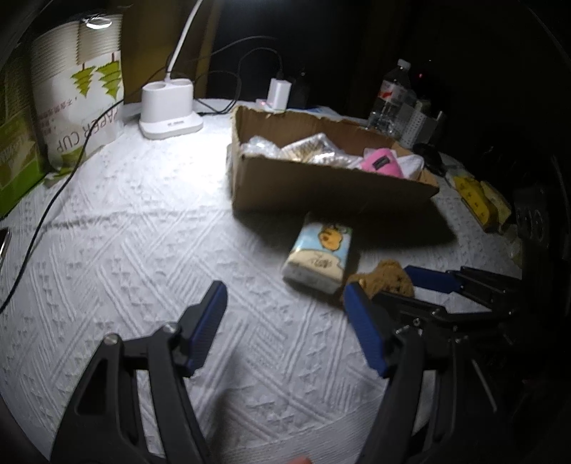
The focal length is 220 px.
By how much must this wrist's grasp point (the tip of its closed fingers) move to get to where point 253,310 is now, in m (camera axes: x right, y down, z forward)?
(-0.022, 0.024, 0.023)

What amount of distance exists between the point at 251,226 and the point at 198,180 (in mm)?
88

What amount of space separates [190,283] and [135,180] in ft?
0.491

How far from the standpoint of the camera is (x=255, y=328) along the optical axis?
0.472 feet

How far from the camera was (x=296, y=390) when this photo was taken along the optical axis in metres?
0.119

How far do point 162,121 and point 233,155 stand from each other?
212 mm

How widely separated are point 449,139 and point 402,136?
260mm

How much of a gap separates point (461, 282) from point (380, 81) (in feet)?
3.675

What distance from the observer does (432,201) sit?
348 millimetres

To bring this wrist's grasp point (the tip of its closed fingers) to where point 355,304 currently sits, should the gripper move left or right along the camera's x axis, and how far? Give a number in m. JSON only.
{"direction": "right", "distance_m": 0.034}

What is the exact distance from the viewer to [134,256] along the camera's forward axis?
0.495 ft

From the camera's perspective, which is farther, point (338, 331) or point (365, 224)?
point (365, 224)

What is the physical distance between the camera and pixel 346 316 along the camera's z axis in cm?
16.6

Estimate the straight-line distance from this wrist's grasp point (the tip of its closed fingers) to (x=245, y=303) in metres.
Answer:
0.042

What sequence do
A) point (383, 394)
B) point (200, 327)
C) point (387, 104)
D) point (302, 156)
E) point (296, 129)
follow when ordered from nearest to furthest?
point (200, 327)
point (383, 394)
point (302, 156)
point (296, 129)
point (387, 104)

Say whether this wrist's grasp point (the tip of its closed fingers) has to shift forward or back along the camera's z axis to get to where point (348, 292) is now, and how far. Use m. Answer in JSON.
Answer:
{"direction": "back", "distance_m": 0.023}

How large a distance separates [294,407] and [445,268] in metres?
0.256

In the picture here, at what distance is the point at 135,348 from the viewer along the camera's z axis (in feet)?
0.205

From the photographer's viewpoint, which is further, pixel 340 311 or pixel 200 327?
pixel 340 311

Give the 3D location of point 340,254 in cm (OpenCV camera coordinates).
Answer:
(4.7, 2.0, 17.5)

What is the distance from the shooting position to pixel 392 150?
31.1 centimetres

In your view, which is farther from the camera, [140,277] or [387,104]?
[387,104]

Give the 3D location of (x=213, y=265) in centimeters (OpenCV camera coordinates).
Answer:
(-5.7, 2.8, 16.9)

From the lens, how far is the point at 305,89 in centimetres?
37.3

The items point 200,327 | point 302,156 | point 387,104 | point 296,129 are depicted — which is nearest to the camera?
point 200,327

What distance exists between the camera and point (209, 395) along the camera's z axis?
10.3 cm

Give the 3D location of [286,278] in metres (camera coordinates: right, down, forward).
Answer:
(0.002, 0.039, 0.178)
